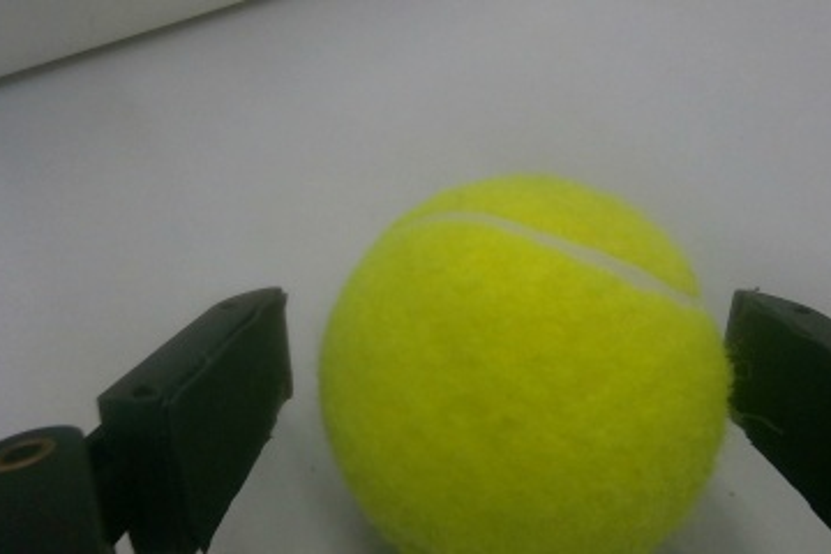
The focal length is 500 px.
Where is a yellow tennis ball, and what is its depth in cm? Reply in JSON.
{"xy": [527, 368], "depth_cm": 6.4}
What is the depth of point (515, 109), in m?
0.18
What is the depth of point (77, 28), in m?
0.18
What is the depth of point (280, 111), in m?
0.18
